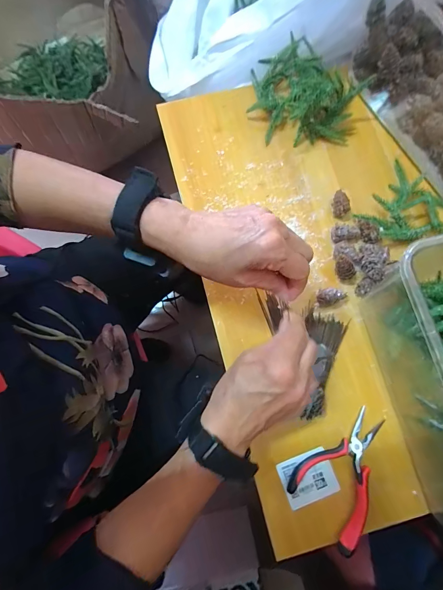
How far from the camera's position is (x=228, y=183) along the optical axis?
1.341 ft

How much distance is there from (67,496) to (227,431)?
0.551 ft

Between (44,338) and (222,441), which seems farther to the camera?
(44,338)

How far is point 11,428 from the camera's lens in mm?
237

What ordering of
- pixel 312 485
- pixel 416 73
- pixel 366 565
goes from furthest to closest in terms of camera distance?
pixel 366 565
pixel 416 73
pixel 312 485

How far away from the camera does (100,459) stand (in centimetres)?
33.2

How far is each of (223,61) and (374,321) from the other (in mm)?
415

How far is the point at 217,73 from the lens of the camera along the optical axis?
0.434 meters

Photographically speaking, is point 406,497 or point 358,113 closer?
point 406,497

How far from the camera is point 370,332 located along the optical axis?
1.210 feet

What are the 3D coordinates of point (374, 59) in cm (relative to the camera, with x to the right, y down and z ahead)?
(19.7, -30.5, 38.2)

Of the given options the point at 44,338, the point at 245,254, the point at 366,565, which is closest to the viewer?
the point at 245,254

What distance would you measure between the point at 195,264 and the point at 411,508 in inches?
14.30

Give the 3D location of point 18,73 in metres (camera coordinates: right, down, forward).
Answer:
(-0.674, -0.736, 0.983)

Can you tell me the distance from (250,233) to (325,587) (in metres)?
0.798

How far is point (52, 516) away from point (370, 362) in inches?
14.55

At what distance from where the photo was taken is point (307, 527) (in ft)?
1.096

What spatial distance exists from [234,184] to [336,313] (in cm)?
22.0

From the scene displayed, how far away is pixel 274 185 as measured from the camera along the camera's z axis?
411 millimetres

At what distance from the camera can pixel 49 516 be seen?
0.891 feet

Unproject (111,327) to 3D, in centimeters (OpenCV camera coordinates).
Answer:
(-14.6, 4.4, 39.3)

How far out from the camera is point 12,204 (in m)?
0.255

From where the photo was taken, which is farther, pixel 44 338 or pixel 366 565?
pixel 366 565
